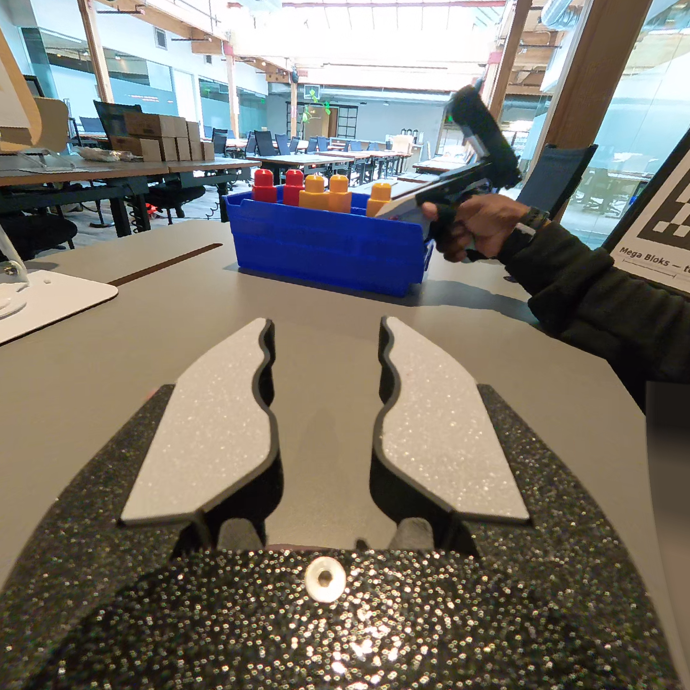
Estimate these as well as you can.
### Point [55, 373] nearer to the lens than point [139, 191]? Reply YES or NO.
YES.

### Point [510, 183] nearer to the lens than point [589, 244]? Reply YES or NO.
YES.

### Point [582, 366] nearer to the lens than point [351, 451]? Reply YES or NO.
NO.

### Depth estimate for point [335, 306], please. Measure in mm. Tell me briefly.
Close to 436 mm.

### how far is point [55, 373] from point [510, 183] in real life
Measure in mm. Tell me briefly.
Around 525 mm.

